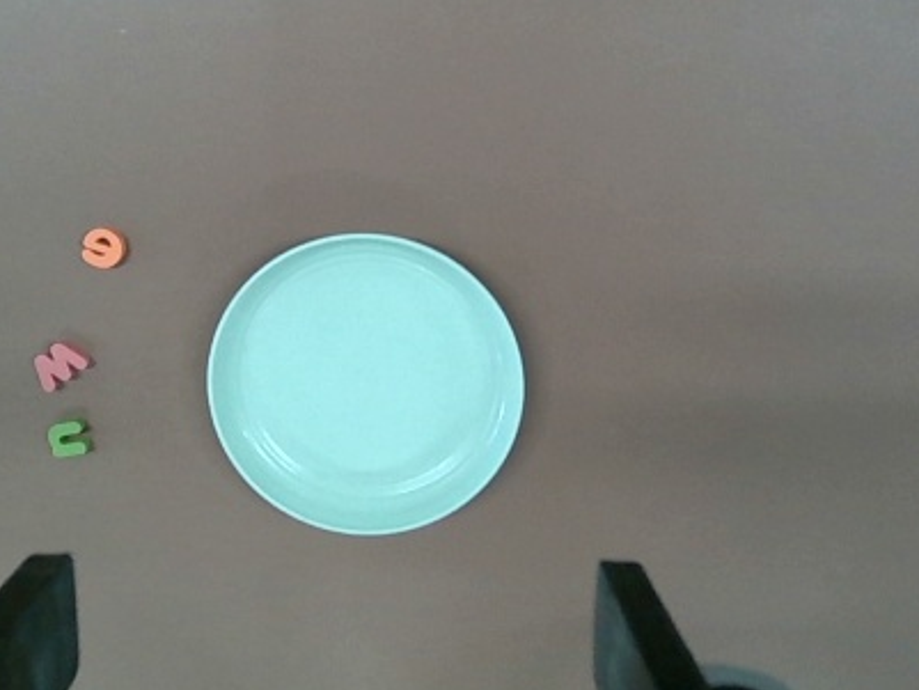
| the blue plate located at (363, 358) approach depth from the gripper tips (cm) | 40 |
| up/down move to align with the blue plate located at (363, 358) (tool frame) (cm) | down by 5 |
